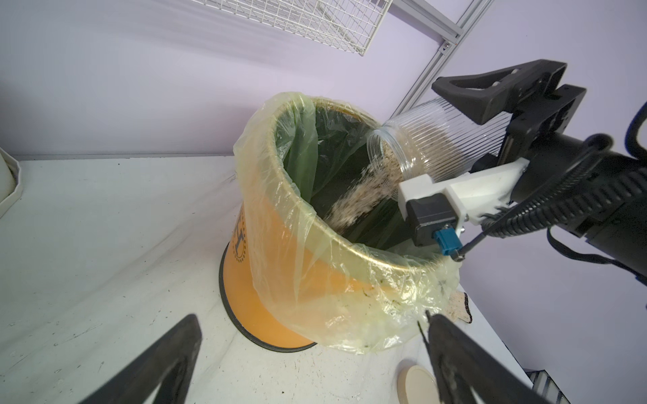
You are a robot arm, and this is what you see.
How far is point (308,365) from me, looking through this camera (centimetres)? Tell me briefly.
Roughly 34.7 cm.
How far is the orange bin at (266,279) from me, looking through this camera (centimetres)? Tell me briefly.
Roughly 18.8 cm.
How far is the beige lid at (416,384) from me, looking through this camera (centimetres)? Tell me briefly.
Roughly 39.3 cm.
